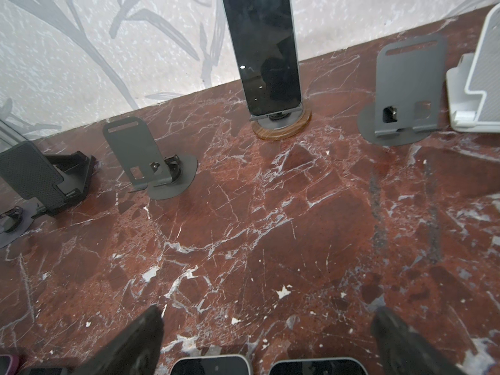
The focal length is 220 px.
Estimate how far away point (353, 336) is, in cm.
16.7
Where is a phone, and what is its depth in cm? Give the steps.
Position in the image: (261, 26)
Endpoints: (236, 59), (296, 48)
Size in pixels = √((296 - 236)² + (59 - 48)²) = 61 px
Actual size ≈ 7.0 cm
Depth = focal length · actual size / size in pixels = 220 · 7.0 / 61 = 25.2 cm
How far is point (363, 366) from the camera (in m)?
0.16
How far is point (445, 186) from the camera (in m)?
0.21
